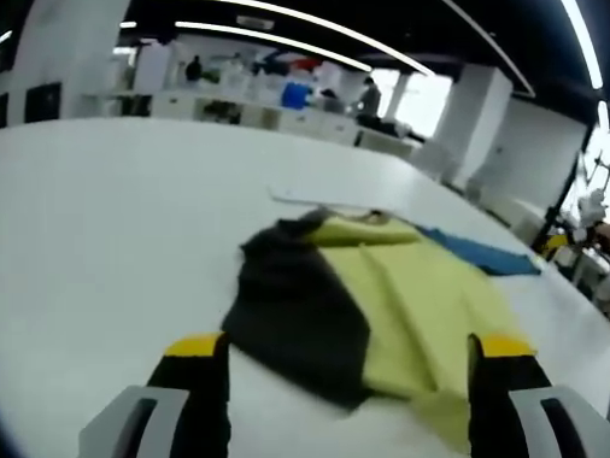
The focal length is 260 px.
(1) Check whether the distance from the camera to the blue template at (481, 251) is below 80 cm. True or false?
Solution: True
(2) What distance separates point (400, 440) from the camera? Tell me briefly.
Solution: Close to 12.2 cm.
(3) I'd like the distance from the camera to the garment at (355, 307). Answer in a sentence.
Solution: The camera is 20.3 cm from the garment at (355, 307).
